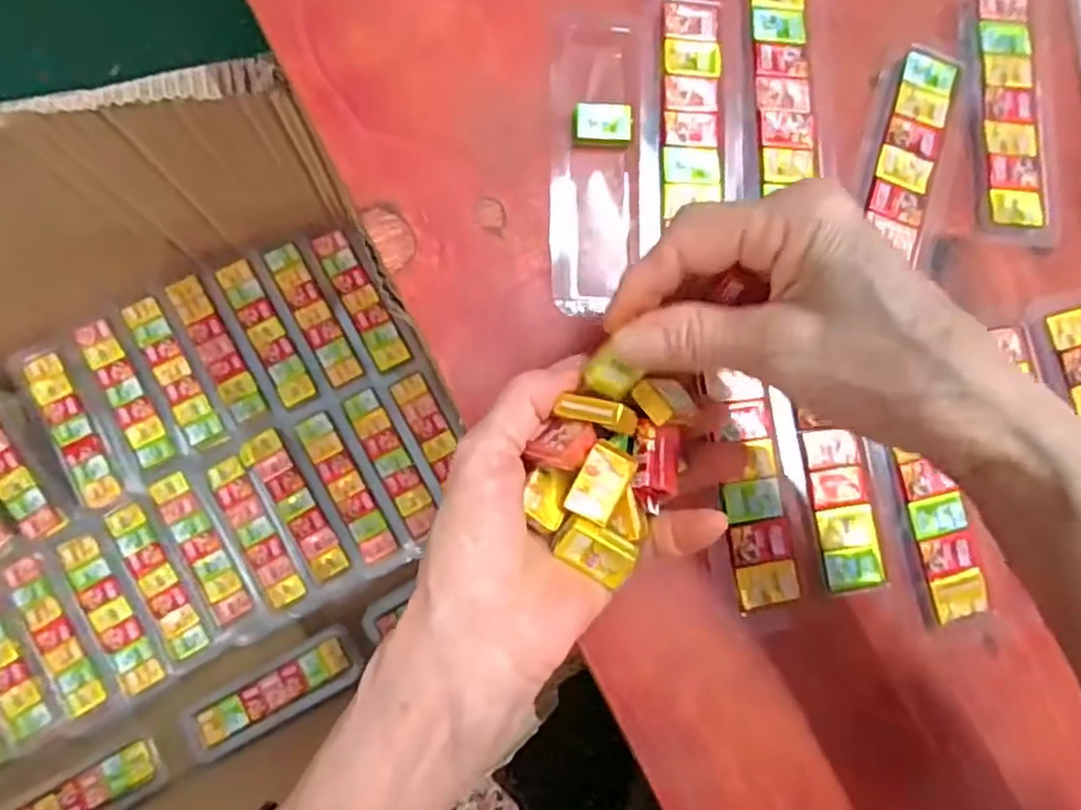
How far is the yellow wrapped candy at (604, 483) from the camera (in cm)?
24.5
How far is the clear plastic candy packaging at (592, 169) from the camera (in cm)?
31.5
